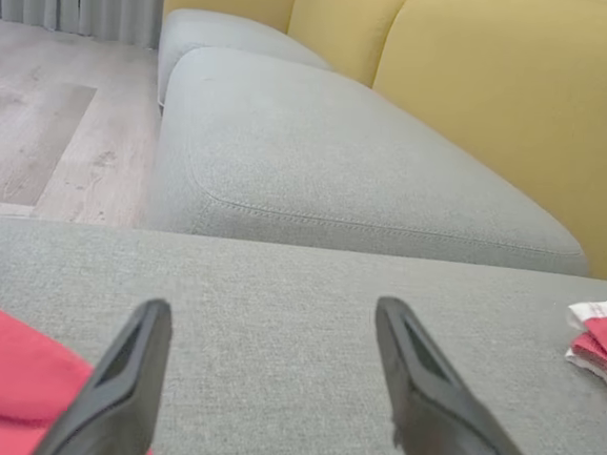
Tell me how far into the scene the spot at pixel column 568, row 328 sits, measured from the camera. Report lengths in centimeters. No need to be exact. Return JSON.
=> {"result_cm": 36}
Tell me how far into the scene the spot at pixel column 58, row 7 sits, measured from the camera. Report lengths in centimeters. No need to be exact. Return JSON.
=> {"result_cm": 311}
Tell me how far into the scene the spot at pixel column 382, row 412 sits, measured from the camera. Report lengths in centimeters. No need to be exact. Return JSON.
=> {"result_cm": 23}
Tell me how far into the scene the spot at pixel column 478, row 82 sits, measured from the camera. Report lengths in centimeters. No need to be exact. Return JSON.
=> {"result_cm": 112}
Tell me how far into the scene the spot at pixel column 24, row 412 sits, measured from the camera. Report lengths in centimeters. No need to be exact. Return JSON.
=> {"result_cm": 16}
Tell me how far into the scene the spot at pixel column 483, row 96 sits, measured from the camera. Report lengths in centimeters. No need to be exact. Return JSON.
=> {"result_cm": 110}
